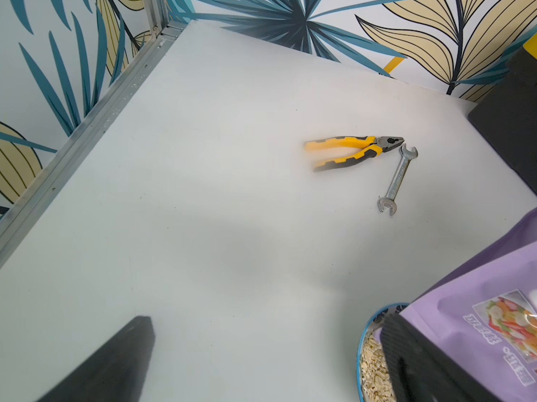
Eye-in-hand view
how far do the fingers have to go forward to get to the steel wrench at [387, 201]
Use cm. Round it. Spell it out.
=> twenty-four centimetres
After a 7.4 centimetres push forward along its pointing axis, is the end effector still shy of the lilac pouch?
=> nope
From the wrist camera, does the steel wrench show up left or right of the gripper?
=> right
